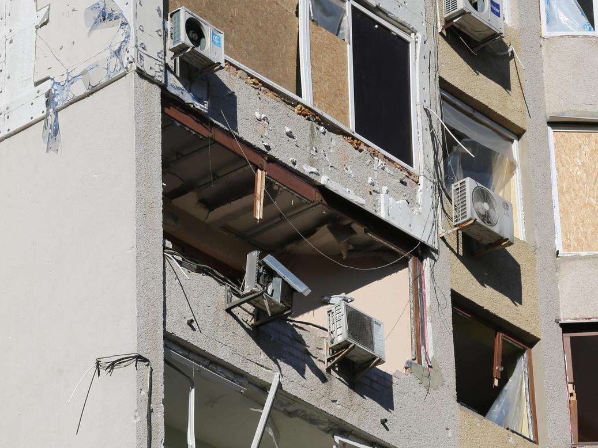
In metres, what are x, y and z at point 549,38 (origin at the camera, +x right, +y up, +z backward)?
(3.16, 2.35, -23.22)

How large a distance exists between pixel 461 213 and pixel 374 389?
9.22 ft

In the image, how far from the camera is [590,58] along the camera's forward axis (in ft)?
75.5

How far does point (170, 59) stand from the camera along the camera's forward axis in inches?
676

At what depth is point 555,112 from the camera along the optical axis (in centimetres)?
2263

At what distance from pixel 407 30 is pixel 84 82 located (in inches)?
186

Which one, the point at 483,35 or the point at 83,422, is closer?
the point at 83,422

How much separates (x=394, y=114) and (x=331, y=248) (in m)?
1.64

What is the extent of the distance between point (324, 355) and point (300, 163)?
76.6 inches

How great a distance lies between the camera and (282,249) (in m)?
19.9

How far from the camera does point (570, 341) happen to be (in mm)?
21228

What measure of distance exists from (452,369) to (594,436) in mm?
2304

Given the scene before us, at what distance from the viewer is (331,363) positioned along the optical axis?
17.7 meters

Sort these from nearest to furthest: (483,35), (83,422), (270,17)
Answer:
(83,422)
(270,17)
(483,35)

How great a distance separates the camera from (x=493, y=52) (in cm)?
2245

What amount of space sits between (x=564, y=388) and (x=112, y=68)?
698 centimetres

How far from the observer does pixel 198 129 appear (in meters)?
17.3

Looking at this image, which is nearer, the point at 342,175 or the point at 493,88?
the point at 342,175

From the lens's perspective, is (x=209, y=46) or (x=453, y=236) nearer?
(x=209, y=46)

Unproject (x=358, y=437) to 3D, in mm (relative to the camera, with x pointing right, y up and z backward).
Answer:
(582, -2099, -17972)

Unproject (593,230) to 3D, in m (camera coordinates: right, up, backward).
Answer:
(3.52, -0.07, -21.96)

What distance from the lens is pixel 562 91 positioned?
2279 cm

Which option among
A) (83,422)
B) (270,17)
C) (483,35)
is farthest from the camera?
(483,35)
